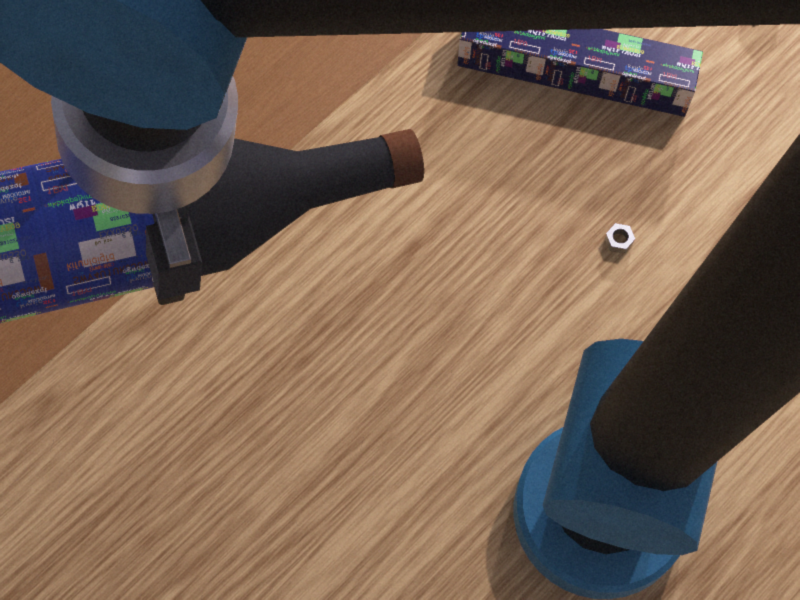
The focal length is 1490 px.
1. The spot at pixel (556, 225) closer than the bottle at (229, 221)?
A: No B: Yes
A: No
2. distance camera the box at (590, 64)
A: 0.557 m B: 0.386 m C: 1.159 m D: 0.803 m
C: 1.159 m
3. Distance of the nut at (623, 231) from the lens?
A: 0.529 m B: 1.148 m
B: 1.148 m
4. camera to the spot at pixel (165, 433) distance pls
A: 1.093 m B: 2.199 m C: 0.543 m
A: 1.093 m
